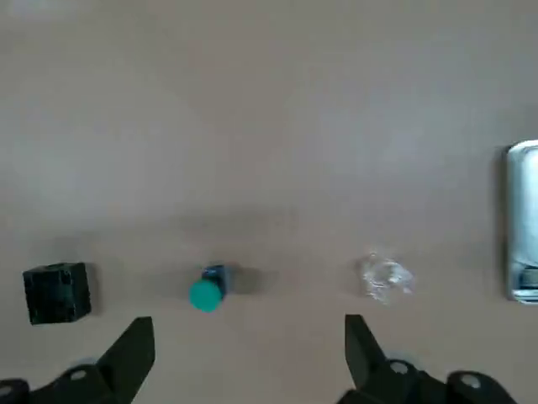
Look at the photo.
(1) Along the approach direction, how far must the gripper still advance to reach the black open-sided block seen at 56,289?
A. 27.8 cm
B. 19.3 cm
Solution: A. 27.8 cm
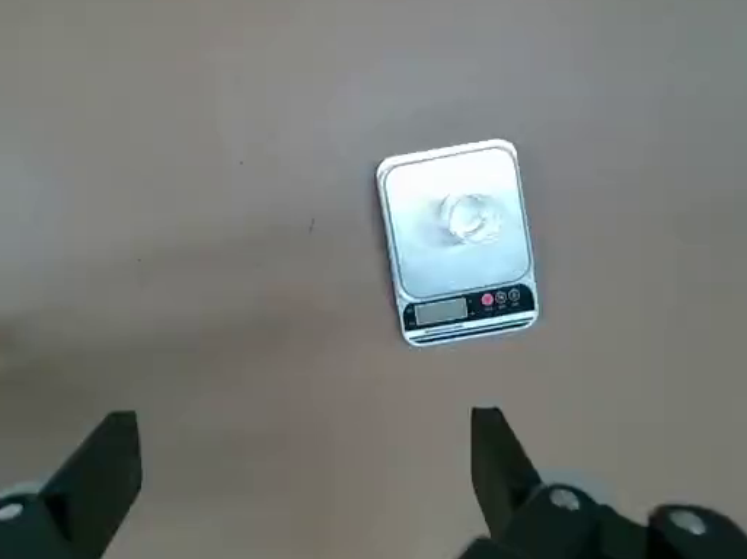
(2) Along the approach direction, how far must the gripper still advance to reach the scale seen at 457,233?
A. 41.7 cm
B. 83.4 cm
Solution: A. 41.7 cm
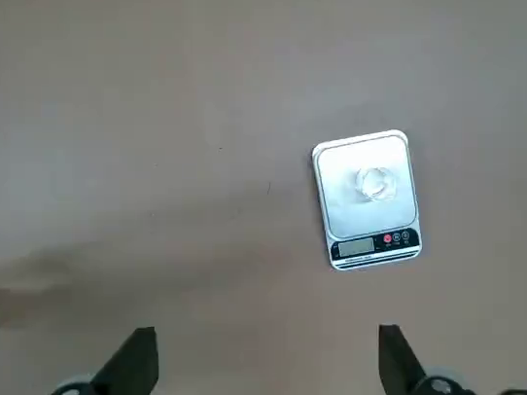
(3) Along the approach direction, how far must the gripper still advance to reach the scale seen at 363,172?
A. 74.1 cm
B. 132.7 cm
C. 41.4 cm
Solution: C. 41.4 cm
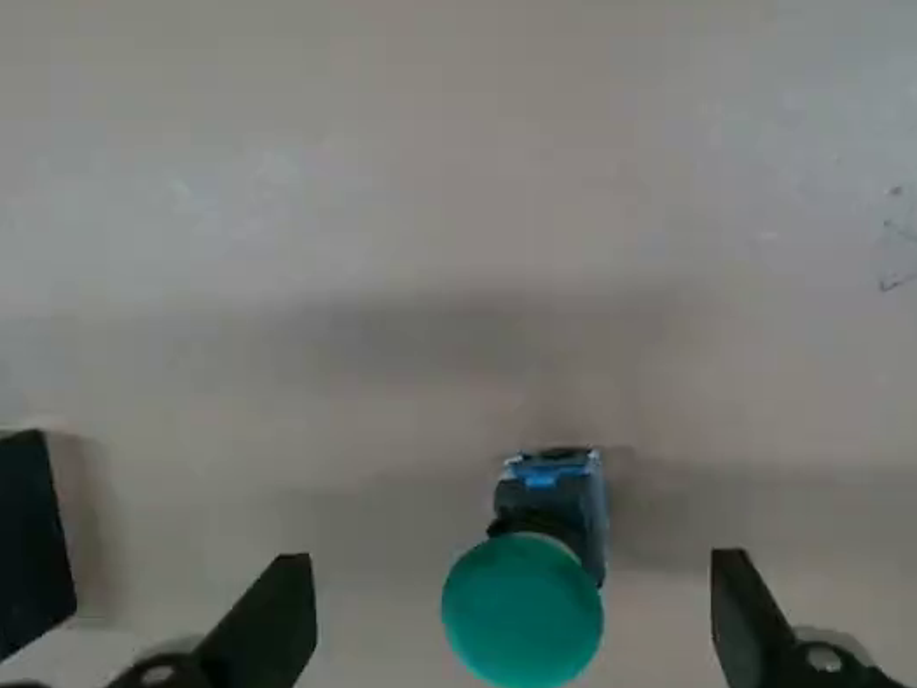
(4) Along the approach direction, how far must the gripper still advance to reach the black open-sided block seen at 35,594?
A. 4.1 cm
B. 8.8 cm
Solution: B. 8.8 cm
